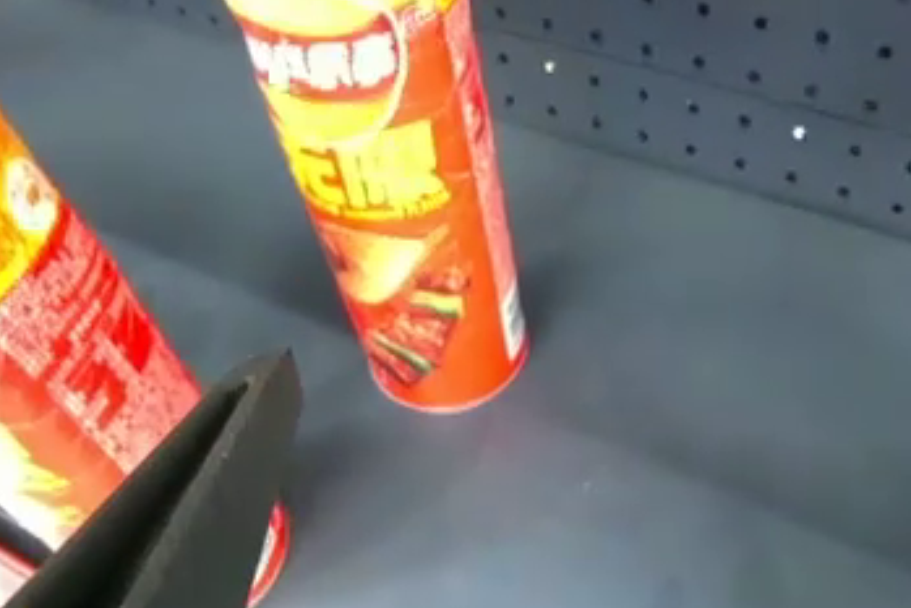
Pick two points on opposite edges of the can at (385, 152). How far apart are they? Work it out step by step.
Physical span ~ 5.8 cm
Edges: (300, 187), (486, 111)
Span in pixels = sqrt((486 - 300)**2 + (187 - 111)**2) = 201 px
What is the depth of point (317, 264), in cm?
38.2
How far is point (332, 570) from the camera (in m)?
0.29
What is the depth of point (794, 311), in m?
0.35
